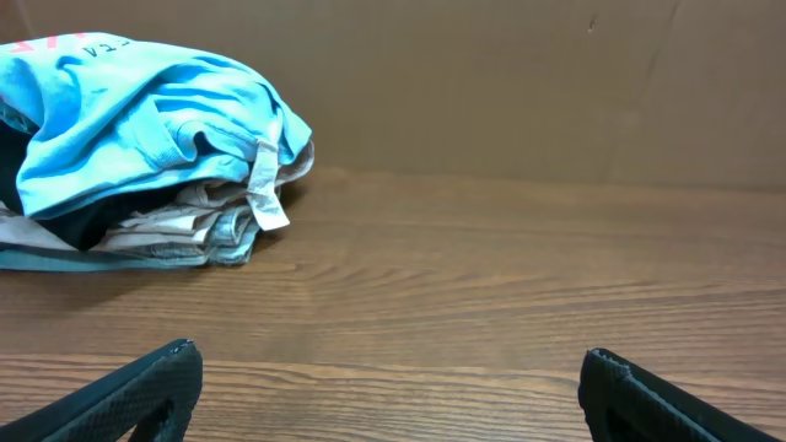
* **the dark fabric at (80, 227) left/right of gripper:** left
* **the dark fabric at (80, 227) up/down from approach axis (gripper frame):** down 5.9 centimeters
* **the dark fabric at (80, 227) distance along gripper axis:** 18.6 centimeters
